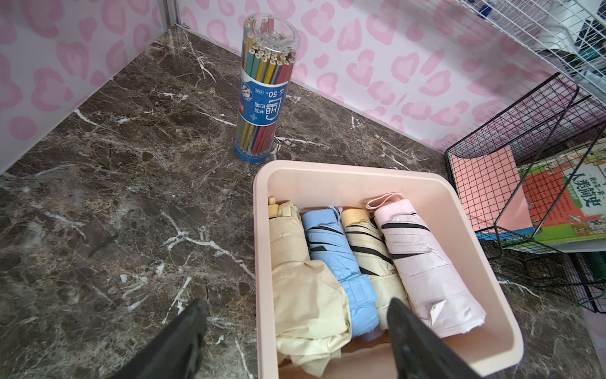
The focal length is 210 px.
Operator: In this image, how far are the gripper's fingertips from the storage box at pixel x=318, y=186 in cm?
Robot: 19.5 cm.
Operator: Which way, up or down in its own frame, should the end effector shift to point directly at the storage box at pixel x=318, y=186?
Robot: Down.
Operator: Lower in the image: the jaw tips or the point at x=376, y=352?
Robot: The point at x=376, y=352.
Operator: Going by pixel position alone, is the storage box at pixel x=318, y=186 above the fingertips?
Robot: Yes.
